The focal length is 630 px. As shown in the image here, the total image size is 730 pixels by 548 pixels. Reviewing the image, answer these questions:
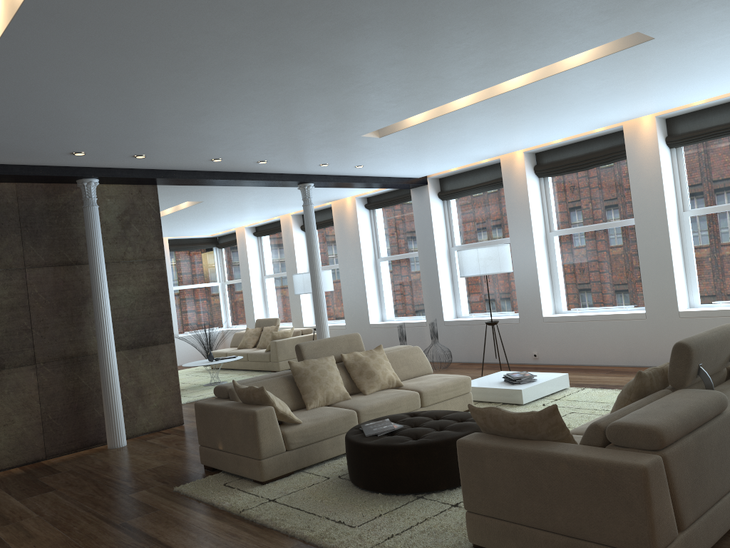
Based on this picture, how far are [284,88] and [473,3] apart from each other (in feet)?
5.62

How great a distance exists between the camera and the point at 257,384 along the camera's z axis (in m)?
5.55

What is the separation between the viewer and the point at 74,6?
316 centimetres

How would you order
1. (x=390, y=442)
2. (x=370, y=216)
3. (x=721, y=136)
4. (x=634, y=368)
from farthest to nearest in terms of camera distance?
(x=370, y=216)
(x=634, y=368)
(x=721, y=136)
(x=390, y=442)

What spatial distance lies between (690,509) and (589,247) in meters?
6.18

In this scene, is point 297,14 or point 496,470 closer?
point 496,470

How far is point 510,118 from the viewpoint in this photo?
6.70 meters

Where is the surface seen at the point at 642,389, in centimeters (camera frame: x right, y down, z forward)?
(149, 62, 339)

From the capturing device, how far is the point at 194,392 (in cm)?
1000

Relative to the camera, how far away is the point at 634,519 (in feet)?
8.53

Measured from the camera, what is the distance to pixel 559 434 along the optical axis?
306cm

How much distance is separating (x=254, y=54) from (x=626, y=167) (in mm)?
5788

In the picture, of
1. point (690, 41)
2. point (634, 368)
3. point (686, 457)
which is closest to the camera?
point (686, 457)

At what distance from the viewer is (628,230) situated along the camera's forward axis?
26.9ft

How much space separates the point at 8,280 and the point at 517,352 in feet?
21.5

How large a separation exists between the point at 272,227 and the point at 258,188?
15.8 ft

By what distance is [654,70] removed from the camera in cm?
555

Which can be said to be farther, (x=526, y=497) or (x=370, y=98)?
(x=370, y=98)

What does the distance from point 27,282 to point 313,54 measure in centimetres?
426

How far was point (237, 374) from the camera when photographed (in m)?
11.7

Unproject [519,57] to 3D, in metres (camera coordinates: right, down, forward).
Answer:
(1.16, -1.63, 4.76)

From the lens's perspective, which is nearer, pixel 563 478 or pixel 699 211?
pixel 563 478

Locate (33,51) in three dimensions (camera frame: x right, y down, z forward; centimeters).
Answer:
(-191, -128, 365)
